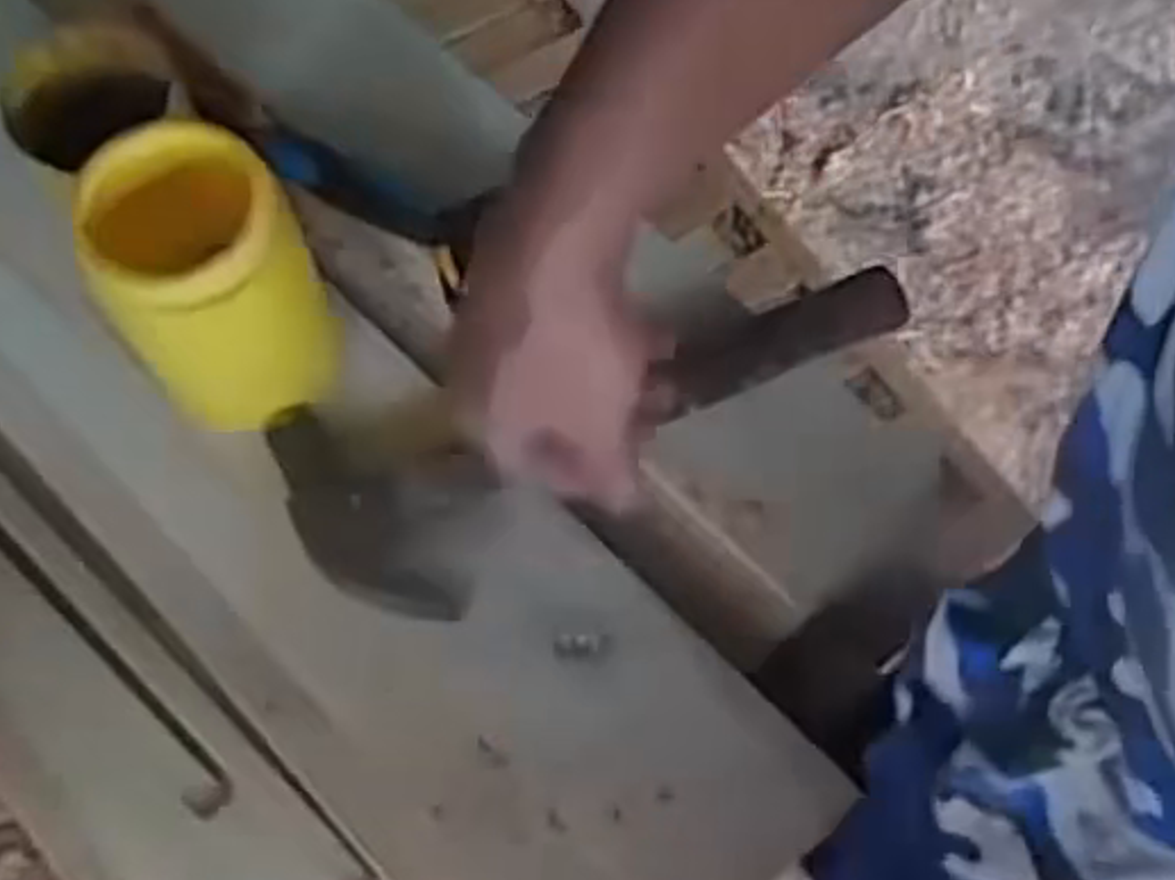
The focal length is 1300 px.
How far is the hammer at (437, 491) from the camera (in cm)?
66.3
